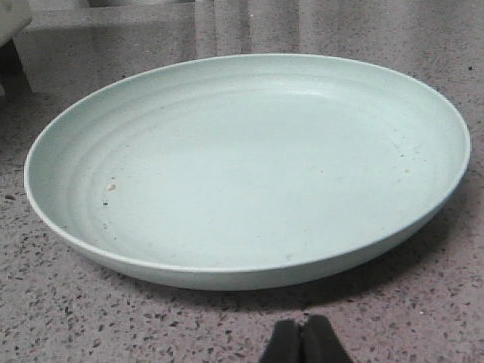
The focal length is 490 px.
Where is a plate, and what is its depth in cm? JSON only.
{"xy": [256, 171], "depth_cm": 25.3}
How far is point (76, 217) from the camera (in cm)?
21.9
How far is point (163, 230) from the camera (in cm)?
21.8
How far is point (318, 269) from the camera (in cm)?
16.9
